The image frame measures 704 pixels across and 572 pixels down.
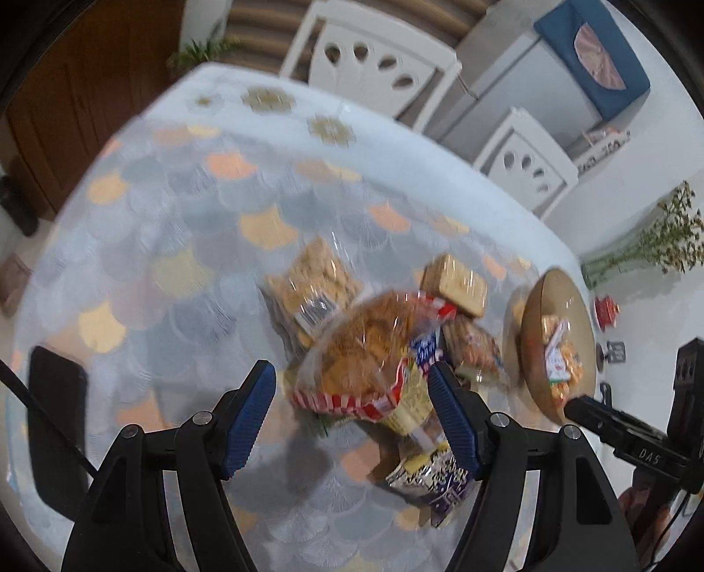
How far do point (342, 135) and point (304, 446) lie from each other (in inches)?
15.77

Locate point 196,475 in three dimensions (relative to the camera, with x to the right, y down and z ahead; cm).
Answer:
(-3.8, 4.6, 4.9)

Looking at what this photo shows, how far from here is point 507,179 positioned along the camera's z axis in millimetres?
607

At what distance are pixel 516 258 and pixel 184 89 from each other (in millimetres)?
650

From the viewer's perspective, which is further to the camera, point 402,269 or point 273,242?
point 402,269

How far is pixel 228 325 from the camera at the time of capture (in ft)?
0.670

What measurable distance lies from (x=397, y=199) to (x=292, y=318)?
228 millimetres

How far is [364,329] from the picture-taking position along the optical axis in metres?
0.173

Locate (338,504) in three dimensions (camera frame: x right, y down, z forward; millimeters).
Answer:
(-10, 186, 186)

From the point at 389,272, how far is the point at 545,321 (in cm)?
28.4

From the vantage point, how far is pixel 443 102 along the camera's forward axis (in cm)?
89.8

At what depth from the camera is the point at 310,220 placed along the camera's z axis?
267 mm

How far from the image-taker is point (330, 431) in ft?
0.687

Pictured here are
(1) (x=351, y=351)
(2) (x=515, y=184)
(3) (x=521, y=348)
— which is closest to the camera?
(1) (x=351, y=351)

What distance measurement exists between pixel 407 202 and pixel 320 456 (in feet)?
1.051

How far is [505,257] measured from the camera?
0.412m

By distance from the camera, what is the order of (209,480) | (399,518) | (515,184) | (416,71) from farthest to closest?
1. (515,184)
2. (416,71)
3. (399,518)
4. (209,480)

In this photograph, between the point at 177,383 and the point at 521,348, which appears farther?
the point at 521,348

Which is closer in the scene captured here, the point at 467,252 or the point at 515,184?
the point at 467,252

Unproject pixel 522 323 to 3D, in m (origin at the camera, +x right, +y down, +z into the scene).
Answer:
(0.244, 0.041, 0.324)

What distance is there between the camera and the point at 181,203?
0.705 feet

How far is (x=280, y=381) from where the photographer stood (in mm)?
208

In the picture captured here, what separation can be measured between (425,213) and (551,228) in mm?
716
